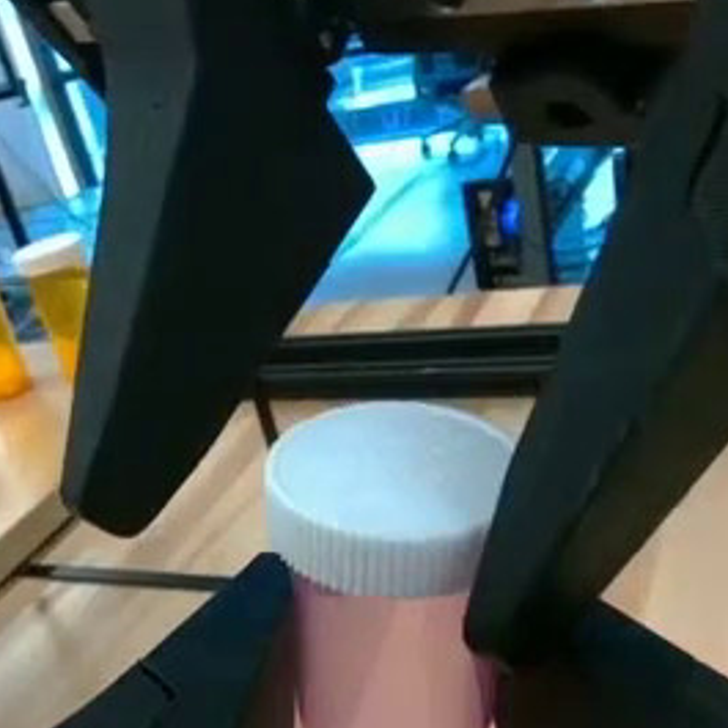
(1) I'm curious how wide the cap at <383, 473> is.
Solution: 2.1 cm
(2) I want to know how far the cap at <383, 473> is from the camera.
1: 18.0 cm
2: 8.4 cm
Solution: 2
